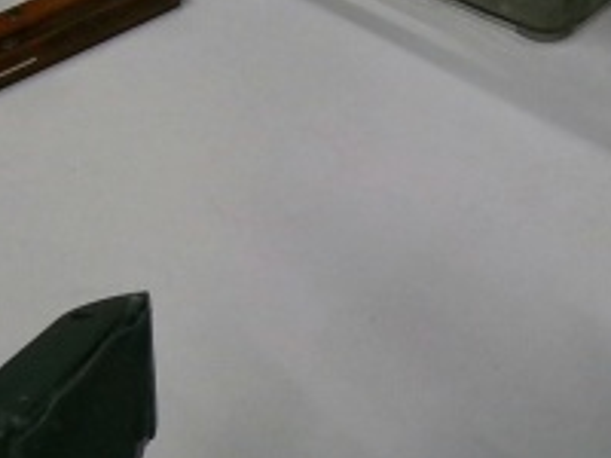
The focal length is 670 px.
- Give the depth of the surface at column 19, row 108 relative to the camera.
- It's 22.3 cm away.
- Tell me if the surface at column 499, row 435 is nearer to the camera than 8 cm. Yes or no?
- no
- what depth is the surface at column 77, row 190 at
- Somewhere near 19.1 cm.
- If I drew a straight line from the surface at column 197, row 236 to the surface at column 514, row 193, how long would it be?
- Somewhere around 8.2 cm.
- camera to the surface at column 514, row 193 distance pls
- I'd say 16.8 cm.
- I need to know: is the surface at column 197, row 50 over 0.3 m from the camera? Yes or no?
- no
